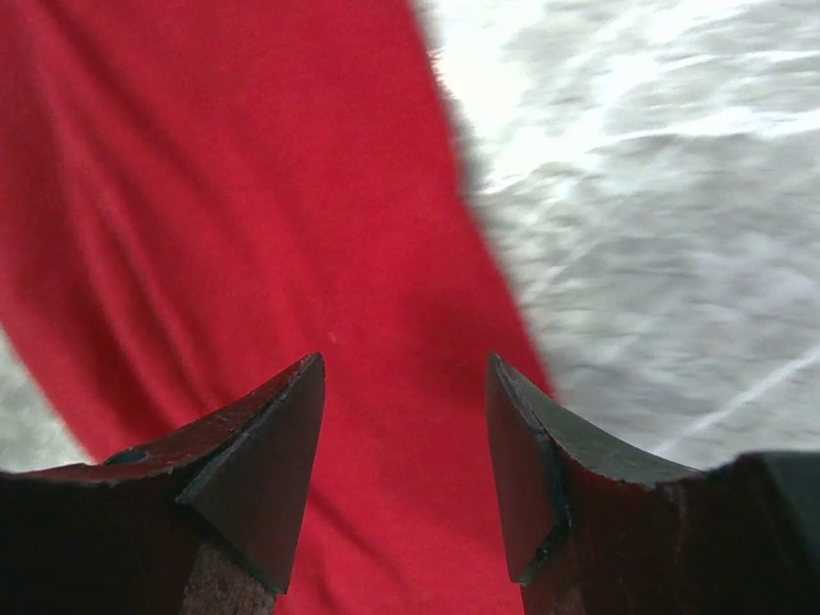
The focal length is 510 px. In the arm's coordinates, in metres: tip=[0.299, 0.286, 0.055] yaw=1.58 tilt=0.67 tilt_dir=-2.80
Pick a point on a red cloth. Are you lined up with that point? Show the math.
Red cloth: pixel (228, 180)
Going straight down, the gripper lands at: (429, 333)
Gap right in the picture ≈ -0.075 m
Gap up in the picture ≈ 0.054 m
Picture right, in the arm's axes = (cos(yaw), sin(yaw)) = (cos(1.58), sin(1.58)) = (-0.009, 1.000)
Picture up, in the arm's axes = (-sin(yaw), cos(yaw)) = (-1.000, -0.009)
Move = gap right * picture right + gap up * picture up = -0.075 * (-0.009, 1.000) + 0.054 * (-1.000, -0.009) = (-0.053, -0.075) m
New position = tip + move = (0.299, 0.286) + (-0.053, -0.075) = (0.246, 0.211) m
Length of the move = sqrt((-0.053)^2 + (-0.075)^2) = 0.092 m
Lined up (within 0.02 m)? 0.092 >= 0.02, so no
